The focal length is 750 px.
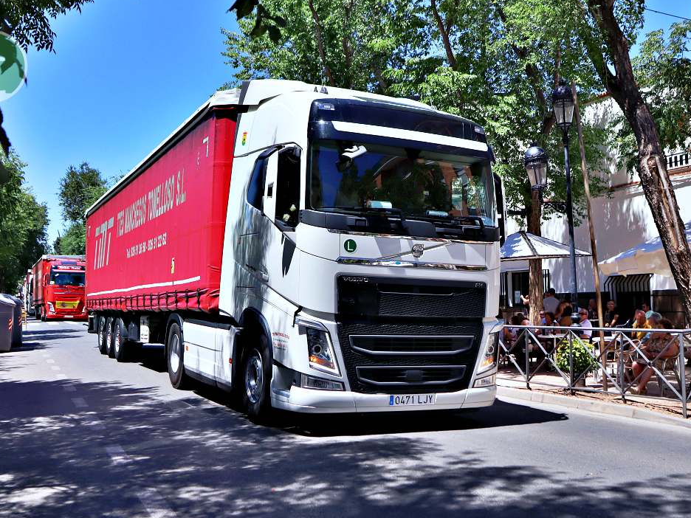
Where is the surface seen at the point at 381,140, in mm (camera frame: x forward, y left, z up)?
(8101, -387, 1277)

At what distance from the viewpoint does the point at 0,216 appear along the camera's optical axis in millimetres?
35742

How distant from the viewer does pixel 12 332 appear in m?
23.1

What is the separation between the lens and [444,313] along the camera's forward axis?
26.5 feet

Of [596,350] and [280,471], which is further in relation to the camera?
[596,350]

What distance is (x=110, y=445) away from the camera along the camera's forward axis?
758 cm

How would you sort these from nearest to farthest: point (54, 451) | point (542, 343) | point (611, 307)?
point (54, 451) → point (542, 343) → point (611, 307)

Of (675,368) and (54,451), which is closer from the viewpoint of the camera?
(54,451)

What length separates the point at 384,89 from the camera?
74.0 ft

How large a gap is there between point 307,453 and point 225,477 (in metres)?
1.09

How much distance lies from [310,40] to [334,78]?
4.51 feet

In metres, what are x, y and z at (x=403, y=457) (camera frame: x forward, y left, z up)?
(6.78, -0.52, -1.80)

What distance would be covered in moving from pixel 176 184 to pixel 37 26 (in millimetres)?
3751

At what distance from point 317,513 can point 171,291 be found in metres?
7.48

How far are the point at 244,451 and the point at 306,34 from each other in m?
18.3

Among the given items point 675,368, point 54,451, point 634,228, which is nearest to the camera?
point 54,451

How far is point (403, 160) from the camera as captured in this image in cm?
818

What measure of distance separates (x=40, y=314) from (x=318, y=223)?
48.2m

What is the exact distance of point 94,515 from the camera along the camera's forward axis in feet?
16.8

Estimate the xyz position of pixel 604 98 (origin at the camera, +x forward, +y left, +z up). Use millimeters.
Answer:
(25337, -8799, 5444)

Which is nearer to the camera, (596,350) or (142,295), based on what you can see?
(596,350)

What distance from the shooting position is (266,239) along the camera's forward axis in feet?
27.5

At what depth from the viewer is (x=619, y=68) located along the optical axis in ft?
35.3
